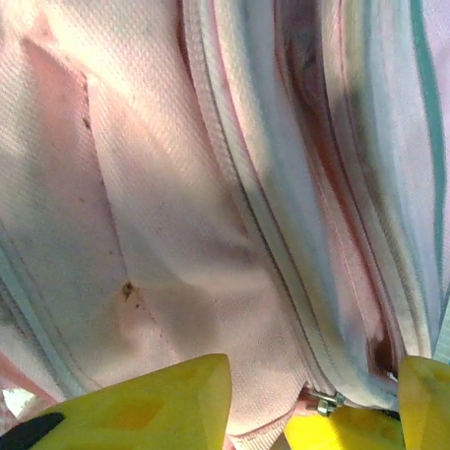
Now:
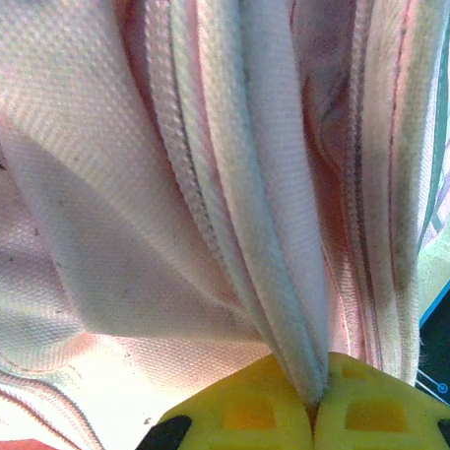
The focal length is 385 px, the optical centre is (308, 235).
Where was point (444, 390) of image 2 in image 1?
out of view
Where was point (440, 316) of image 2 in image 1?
out of view
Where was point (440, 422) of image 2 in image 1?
on the gripper
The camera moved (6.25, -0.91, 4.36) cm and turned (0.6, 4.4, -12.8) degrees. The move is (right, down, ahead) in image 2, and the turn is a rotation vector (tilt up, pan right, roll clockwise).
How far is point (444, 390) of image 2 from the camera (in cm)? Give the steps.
Match in image 1: out of view, so can't triangulate
Estimated depth ≈ 71.0 cm
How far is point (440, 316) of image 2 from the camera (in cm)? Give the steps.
Match in image 1: out of view, so can't triangulate
Estimated depth ≈ 78.9 cm
